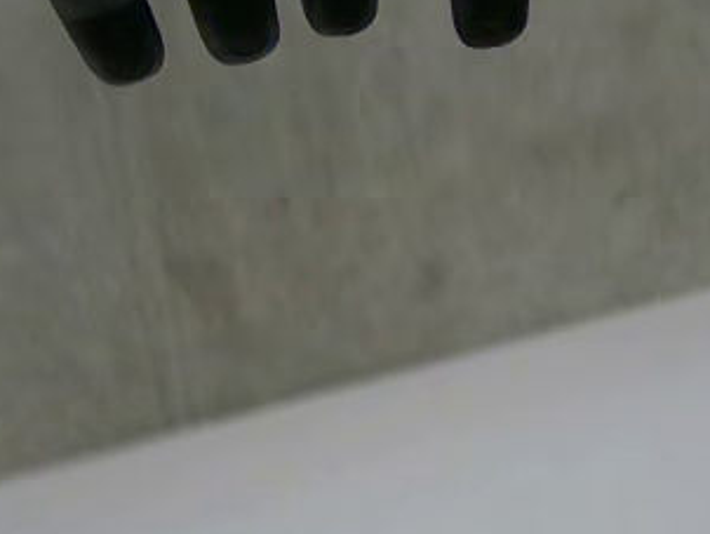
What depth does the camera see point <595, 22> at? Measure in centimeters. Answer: approximately 79.1 centimeters
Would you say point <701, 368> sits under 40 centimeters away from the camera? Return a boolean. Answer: false
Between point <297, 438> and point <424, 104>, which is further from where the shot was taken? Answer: point <424, 104>
